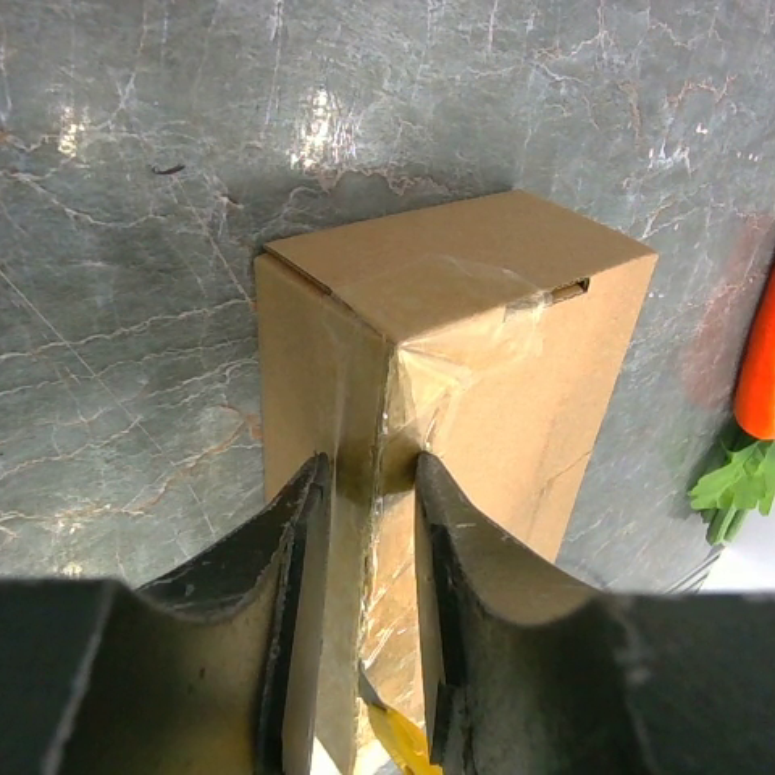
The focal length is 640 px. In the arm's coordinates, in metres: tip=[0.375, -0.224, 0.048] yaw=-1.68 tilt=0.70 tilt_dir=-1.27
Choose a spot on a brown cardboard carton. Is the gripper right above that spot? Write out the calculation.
Brown cardboard carton: at (459, 330)
Spot straight below the gripper: (368, 471)
Gap right in the picture ≈ 0.015 m
Gap up in the picture ≈ 0.038 m
Picture right, in the arm's axes = (cos(yaw), sin(yaw)) = (cos(-1.68), sin(-1.68)) = (-0.109, -0.994)
Picture up, in the arm's axes = (-sin(yaw), cos(yaw)) = (0.994, -0.109)
Move = gap right * picture right + gap up * picture up = 0.015 * (-0.109, -0.994) + 0.038 * (0.994, -0.109) = (0.036, -0.019) m
New position = tip + move = (0.375, -0.224) + (0.036, -0.019) = (0.411, -0.243) m
Distance to move = sqrt(0.036^2 + (-0.019)^2) = 0.041 m
Lined up (within 0.02 m)? 0.041 >= 0.02, so no
